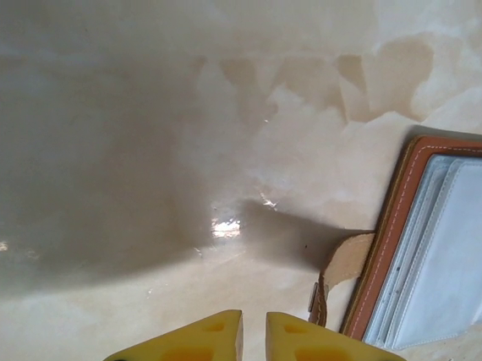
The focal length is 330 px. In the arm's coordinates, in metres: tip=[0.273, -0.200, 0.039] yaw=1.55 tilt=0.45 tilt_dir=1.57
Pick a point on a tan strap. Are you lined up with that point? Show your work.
Tan strap: at (347, 262)
Where the gripper would land: (221, 274)
Gap right in the picture ≈ 0.052 m
Gap up in the picture ≈ -0.009 m (measured in the arm's xy plane; from this camera angle, the point appears above the landing spot)
Picture right, in the arm's axes = (cos(yaw), sin(yaw)) = (cos(1.55), sin(1.55)) = (0.021, 1.000)
Picture up, in the arm's axes = (-sin(yaw), cos(yaw)) = (-1.000, 0.021)
Move = gap right × picture right + gap up × picture up = 0.052 × (0.021, 1.000) + (-0.009) × (-1.000, 0.021) = (0.010, 0.052) m
Goal = tip + move = (0.273, -0.200) + (0.010, 0.052) = (0.283, -0.148) m
Length of the move = √(0.010² + 0.052²) = 0.053 m
Lined up (within 0.02 m)? 0.053 ≥ 0.02, so no
